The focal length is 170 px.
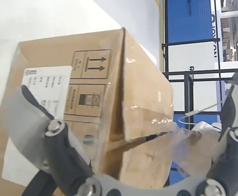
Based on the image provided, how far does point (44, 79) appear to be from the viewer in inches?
8.27

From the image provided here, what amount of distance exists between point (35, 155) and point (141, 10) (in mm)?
2617

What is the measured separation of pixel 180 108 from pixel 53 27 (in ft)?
10.323

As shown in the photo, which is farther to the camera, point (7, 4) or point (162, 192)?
point (7, 4)

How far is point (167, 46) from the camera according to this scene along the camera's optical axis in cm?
327.8

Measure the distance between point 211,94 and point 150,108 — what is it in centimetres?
310.9

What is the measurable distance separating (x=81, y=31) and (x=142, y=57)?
0.199 meters

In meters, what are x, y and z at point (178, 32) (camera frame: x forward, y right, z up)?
(3.169, 1.203, 1.344)

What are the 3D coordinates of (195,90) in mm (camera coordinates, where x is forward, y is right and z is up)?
(3016, 1459, 138)

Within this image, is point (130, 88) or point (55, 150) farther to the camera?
point (130, 88)

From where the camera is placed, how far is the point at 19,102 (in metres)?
0.090

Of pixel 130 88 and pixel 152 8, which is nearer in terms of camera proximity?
pixel 130 88

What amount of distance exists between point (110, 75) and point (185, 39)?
341.3 cm

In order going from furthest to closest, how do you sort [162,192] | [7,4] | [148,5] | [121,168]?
[148,5]
[7,4]
[121,168]
[162,192]

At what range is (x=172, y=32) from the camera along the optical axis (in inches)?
127.32

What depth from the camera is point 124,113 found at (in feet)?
0.568

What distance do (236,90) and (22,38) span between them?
10.97 inches

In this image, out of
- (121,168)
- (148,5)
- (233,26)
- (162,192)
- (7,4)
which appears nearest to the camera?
(162,192)

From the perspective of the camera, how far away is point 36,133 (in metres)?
0.083

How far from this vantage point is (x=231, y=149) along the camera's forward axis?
0.068 metres

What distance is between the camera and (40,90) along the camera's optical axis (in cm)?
21.0

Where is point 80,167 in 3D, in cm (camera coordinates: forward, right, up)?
(7.3, -1.5, -2.8)

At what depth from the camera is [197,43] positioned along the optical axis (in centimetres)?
298.0
